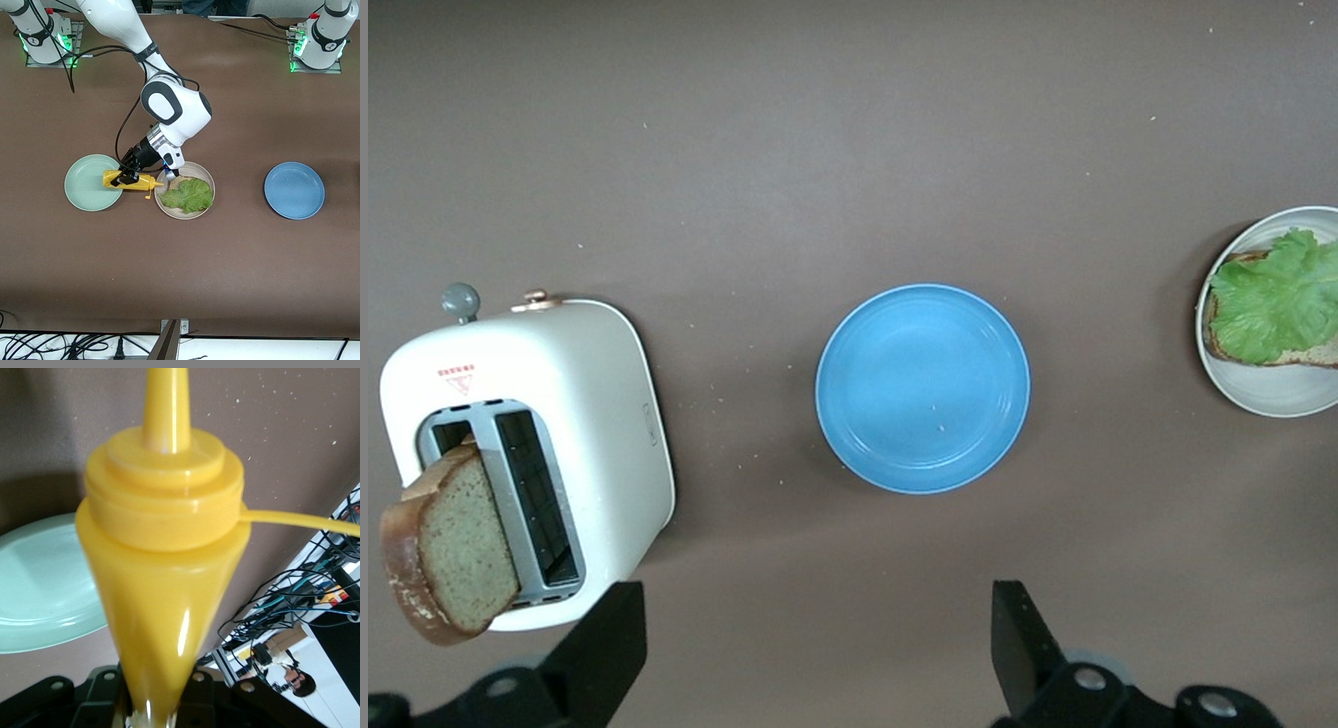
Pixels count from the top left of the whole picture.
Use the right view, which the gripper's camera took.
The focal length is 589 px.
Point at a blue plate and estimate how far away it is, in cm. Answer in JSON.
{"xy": [925, 389], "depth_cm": 55.6}
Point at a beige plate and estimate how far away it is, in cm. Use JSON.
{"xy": [1276, 397], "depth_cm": 56.8}
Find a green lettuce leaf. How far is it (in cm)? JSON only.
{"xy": [1281, 293], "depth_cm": 52.8}
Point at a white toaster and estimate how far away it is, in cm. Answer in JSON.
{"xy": [603, 427], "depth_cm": 42.1}
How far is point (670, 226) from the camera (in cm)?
52.3
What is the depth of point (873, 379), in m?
0.552
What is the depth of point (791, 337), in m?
0.548
